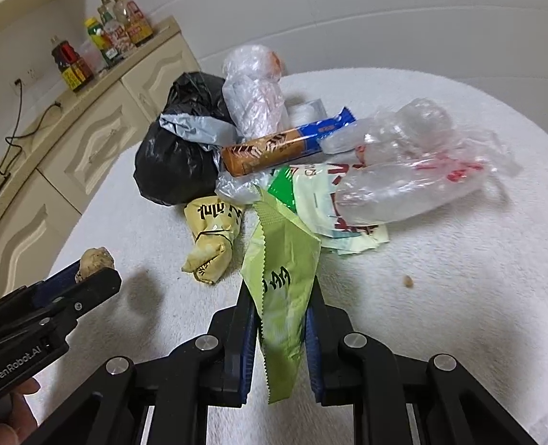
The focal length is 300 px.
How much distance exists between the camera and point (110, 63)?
2.881 ft

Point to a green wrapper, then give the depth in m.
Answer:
[284,277], 0.093 m

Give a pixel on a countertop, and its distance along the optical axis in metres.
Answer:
(58, 108), 0.921 metres

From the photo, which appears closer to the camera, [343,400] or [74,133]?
[343,400]

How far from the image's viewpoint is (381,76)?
11.23 inches

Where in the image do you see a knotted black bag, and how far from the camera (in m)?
(175,162), 0.212 m

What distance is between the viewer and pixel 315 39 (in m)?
0.90

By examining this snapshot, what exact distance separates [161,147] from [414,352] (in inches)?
8.37

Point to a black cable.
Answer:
[20, 104]

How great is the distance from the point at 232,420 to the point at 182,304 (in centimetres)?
9.1

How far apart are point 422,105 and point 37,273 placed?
2.669 ft

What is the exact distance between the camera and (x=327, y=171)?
19.4 cm

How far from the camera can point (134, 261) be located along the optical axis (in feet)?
0.81

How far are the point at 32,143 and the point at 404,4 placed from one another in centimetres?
140.4

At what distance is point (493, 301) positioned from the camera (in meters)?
0.12

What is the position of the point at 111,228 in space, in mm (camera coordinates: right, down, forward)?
(-180, 8, 294)

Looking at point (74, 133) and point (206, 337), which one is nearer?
point (206, 337)

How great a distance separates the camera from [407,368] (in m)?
0.07

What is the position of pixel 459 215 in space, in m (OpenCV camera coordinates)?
(0.113, -0.003, 0.154)

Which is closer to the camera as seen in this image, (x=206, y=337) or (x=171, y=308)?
(x=206, y=337)

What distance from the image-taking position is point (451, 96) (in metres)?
0.22
